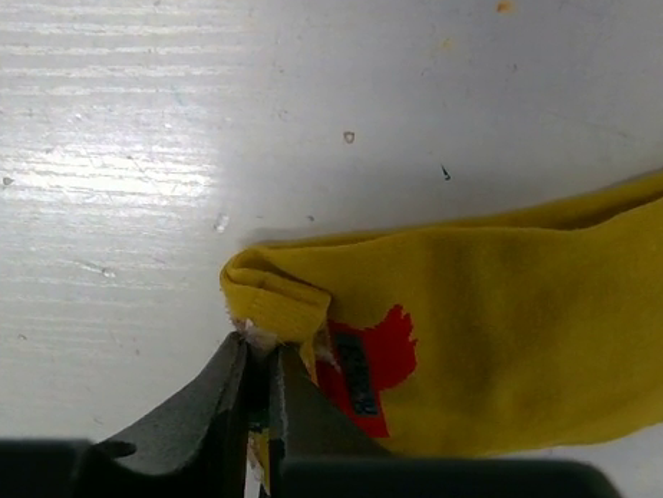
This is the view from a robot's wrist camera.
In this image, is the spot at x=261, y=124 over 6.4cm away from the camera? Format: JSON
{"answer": true}
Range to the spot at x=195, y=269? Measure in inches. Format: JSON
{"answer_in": 6.0}
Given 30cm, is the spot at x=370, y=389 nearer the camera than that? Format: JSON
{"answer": true}
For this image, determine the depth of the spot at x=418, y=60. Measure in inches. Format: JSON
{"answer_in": 5.2}
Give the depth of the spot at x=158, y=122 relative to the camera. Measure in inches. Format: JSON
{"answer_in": 5.3}
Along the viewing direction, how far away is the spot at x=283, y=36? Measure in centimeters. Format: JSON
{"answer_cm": 12.9}
